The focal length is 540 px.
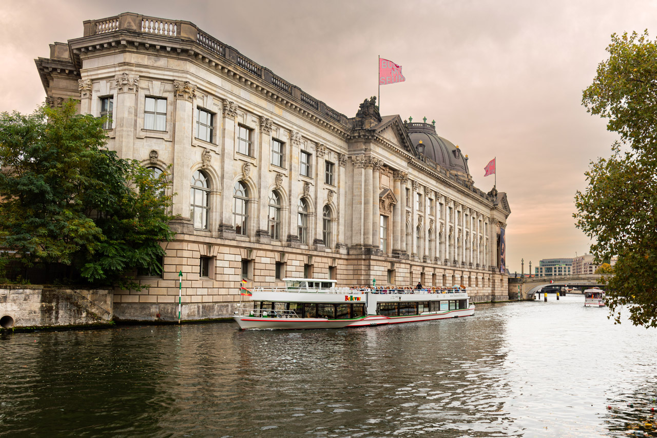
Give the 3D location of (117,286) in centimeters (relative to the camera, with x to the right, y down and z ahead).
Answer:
(-1441, 460, 3694)

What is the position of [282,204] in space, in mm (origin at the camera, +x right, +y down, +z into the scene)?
(-4376, -1394, 51594)

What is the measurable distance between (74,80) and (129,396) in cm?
4033

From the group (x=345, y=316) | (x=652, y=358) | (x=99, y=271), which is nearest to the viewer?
(x=652, y=358)

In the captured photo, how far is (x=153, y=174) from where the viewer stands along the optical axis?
128ft

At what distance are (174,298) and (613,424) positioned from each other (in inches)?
1200

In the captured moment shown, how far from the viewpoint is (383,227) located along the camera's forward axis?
228 feet

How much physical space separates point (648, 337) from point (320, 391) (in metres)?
29.8

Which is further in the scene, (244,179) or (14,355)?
(244,179)

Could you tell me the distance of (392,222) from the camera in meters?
71.3

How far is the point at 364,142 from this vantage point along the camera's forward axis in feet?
207

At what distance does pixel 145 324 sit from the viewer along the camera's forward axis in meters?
36.2

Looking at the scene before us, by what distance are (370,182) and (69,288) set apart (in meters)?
38.5

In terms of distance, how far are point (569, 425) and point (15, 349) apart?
20.9m

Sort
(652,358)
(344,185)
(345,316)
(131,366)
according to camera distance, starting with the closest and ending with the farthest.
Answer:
(131,366) → (652,358) → (345,316) → (344,185)

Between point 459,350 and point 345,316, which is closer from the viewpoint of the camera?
point 459,350

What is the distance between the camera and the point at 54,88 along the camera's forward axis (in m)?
47.2

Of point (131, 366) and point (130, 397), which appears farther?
point (131, 366)

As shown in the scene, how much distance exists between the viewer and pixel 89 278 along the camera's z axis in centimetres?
3256

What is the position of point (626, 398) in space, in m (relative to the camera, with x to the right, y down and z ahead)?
(9.08, 5.48, 16.50)

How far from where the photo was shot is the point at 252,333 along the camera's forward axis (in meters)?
33.1

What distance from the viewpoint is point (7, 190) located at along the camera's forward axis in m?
30.9

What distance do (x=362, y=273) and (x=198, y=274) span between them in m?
25.4
